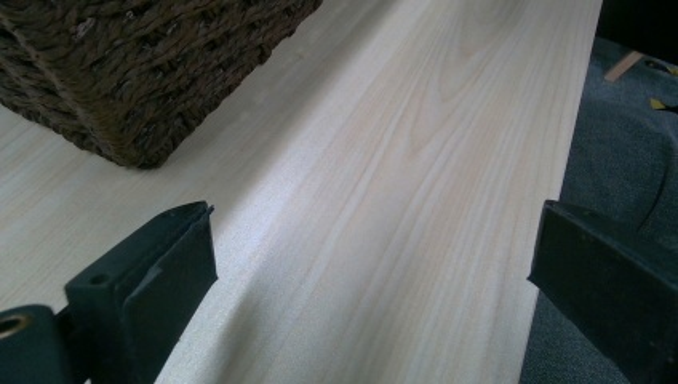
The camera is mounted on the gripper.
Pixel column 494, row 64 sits 208 mm from the camera.
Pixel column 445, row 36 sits 214 mm from the camera.
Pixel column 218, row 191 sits 145 mm from the camera.
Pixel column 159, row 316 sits 66 mm from the camera.
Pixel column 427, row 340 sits 129 mm from the camera.
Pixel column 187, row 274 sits 77 mm from the camera.
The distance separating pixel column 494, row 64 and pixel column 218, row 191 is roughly 175 mm.
